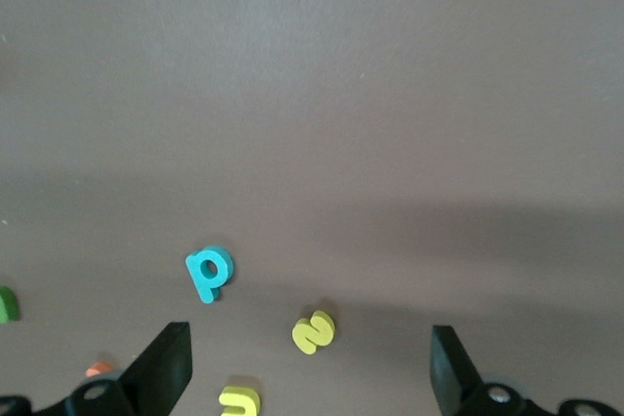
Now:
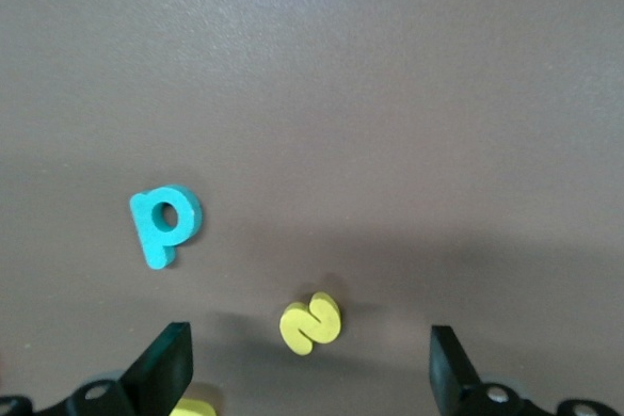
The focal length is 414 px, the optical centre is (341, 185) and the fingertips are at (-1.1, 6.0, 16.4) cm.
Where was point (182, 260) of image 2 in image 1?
[224, 296]
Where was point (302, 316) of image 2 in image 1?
[306, 328]
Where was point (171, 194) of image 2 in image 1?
[210, 254]
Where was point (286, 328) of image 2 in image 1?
[297, 337]
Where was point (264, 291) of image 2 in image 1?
[280, 312]
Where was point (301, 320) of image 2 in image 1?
[306, 331]
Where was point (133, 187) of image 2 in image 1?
[187, 249]
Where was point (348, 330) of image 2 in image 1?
[341, 335]
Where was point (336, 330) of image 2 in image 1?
[330, 336]
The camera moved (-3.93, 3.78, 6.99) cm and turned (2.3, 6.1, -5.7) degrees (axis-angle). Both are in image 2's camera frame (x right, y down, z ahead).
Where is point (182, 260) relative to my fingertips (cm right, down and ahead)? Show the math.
In image 1: (224, 296)
Lens distortion: small
Corrected for the turn = (224, 296) rotated by (-2.3, -6.1, 5.7) degrees = (161, 304)
Shift in y = 304 - 260 = 44 px
Pixels from centre = 304 - 185 = 119 px
Depth = (focal length * move down - pixels from centre * move ahead) / shift = (414 * 3.78 - 119 * 6.99) / 44 = (1564.92 - 831.81) / 44 = 733.11 / 44 = 16.7 cm
Right of the camera = (x - centre x) * depth / focal length = (182 - 341) * 16.7 / 414 = -6.4 cm
Down from the camera = (y - centre y) * depth / focal length = (260 - 185) * 16.7 / 414 = 3.0 cm
Offset = (right, down, depth) - fingertips = (-6.4, 3.0, 16.7) - (-1.1, 6.0, 16.4) = (-5.3, -3.0, 0.3) cm
Would closing now pinch that exact spot? no
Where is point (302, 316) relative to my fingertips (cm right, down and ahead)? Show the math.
In image 1: (306, 328)
Lens distortion: small
Corrected for the turn = (306, 328) rotated by (-2.3, -6.1, 5.7) degrees = (245, 343)
Shift in x = 245 - 302 = -57 px
Pixels from centre = 245 - 341 = -96 px
Depth = (focal length * move right - pixels from centre * move ahead) / shift = (414 * (-3.93) - (-96) * 6.99) / (-57) = (-1627.02 - (-671.04)) / (-57) = -955.98 / (-57) = 16.8 cm
Right of the camera = (x - centre x) * depth / focal length = (302 - 341) * 16.8 / 414 = -1.6 cm
Down from the camera = (y - centre y) * depth / focal length = (316 - 185) * 16.8 / 414 = 5.3 cm
Offset = (right, down, depth) - fingertips = (-1.6, 5.3, 16.8) - (-1.1, 6.0, 16.4) = (-0.5, -0.7, 0.4) cm
Would closing now pinch that exact spot? yes
